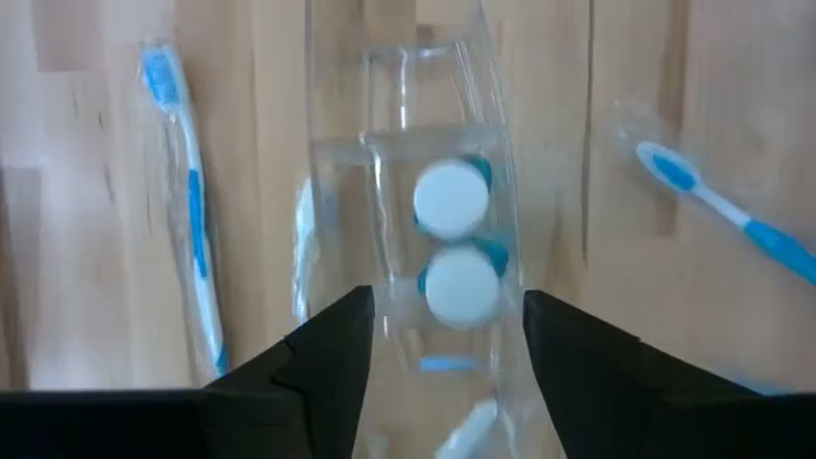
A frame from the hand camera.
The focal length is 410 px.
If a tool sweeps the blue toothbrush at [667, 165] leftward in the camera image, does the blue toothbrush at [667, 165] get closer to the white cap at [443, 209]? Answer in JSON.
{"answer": "yes"}
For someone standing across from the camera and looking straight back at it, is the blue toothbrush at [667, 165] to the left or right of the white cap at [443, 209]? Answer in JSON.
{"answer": "left"}
